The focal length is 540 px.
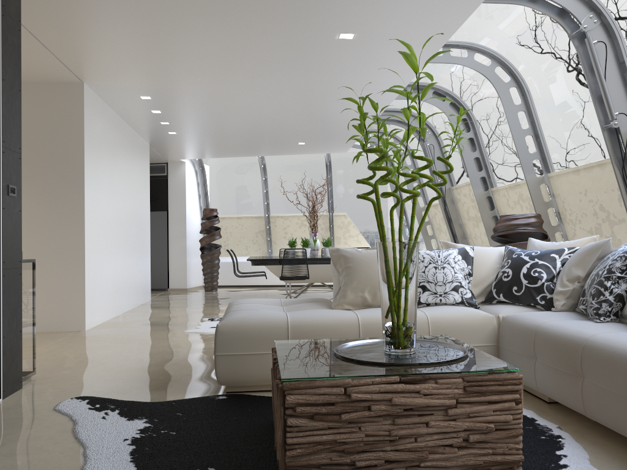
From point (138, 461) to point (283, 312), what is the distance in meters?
1.57

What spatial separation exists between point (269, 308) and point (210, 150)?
7.45 meters

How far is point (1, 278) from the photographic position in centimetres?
340

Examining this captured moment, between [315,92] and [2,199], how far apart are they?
4315 millimetres

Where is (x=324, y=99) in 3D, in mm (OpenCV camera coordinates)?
(143, -1812, 7256)

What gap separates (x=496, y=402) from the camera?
2.16 meters

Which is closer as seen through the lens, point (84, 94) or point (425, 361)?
point (425, 361)

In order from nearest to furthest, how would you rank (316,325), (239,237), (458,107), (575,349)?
(575,349) → (316,325) → (458,107) → (239,237)

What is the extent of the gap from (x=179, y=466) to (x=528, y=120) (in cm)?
561

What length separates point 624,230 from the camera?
17.4ft

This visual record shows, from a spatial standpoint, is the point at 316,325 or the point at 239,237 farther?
the point at 239,237

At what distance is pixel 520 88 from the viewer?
636cm

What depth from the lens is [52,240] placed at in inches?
247

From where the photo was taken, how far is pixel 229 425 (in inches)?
110

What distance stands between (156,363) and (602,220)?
4567mm

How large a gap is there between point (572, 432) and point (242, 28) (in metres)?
4.07

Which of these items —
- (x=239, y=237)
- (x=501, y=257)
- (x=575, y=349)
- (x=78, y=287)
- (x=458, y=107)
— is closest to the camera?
(x=575, y=349)

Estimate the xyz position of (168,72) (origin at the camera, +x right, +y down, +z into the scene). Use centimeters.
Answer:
(-162, -181, 605)

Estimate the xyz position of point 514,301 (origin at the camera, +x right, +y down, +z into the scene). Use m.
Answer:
(1.40, 0.46, 3.80)

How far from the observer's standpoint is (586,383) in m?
2.62

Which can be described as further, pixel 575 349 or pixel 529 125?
pixel 529 125

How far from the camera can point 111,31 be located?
490 cm

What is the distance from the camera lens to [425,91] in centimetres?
259
